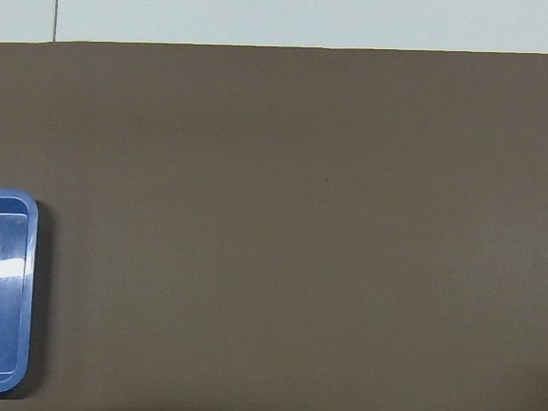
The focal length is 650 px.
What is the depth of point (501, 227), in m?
0.898
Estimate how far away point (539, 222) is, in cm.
90.0
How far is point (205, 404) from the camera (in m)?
0.860
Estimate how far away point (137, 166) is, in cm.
90.9
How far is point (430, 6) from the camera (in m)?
0.943
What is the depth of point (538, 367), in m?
0.876
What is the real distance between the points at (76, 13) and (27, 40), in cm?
7.9
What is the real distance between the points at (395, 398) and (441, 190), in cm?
29.5
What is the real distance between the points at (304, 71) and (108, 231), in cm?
35.7
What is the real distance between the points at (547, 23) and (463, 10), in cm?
12.4
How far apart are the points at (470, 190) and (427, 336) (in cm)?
21.4
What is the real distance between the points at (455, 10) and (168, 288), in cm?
57.6
